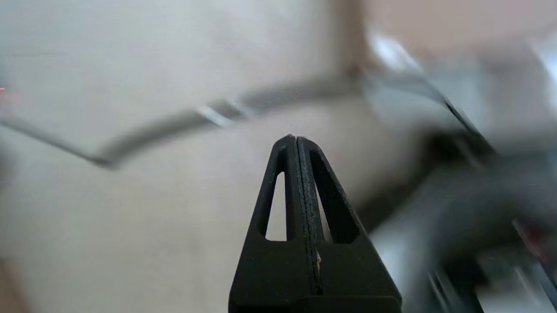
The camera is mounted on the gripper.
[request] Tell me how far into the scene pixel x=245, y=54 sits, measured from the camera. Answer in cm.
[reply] about 57.0 centimeters
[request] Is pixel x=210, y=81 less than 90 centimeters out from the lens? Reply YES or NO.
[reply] YES
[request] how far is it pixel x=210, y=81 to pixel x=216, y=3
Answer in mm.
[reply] about 132 millimeters
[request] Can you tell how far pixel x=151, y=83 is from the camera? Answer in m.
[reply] about 0.576 meters
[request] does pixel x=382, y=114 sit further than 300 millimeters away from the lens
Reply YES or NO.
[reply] YES
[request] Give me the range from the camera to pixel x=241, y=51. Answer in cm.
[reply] about 56.8 centimeters
